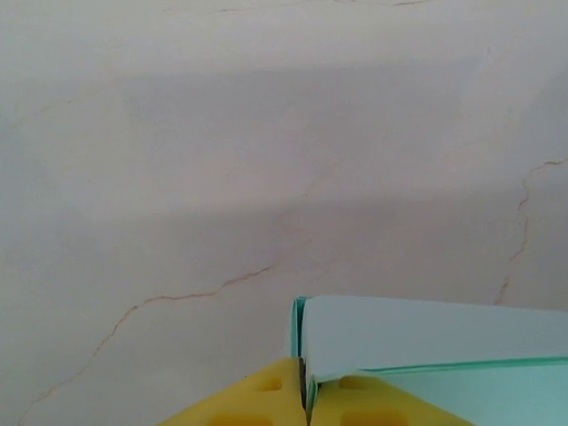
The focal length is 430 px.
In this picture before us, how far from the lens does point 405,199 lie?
24.4 centimetres

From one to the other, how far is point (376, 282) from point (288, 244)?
49mm

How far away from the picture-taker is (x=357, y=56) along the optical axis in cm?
30.4

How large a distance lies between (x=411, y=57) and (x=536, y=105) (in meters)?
0.093

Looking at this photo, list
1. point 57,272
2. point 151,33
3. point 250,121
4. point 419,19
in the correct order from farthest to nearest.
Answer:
point 419,19 → point 151,33 → point 250,121 → point 57,272

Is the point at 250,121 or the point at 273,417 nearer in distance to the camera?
the point at 273,417

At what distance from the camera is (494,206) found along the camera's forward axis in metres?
0.244

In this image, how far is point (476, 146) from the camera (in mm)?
267

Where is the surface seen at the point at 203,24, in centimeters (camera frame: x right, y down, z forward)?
(-5.7, -13.4, 31.2)

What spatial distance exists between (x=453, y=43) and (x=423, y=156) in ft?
0.381

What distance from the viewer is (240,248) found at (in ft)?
0.734

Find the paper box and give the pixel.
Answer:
(468,341)

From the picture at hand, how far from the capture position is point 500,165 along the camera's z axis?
10.24 inches

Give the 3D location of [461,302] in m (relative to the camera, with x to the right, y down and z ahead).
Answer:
(0.091, 0.045, 0.214)

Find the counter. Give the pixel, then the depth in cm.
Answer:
[173, 129], 26.2 cm

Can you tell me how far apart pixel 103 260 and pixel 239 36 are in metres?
0.183

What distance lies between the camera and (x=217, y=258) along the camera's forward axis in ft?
0.723

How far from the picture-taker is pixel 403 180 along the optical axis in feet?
0.823

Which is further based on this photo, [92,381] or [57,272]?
[57,272]
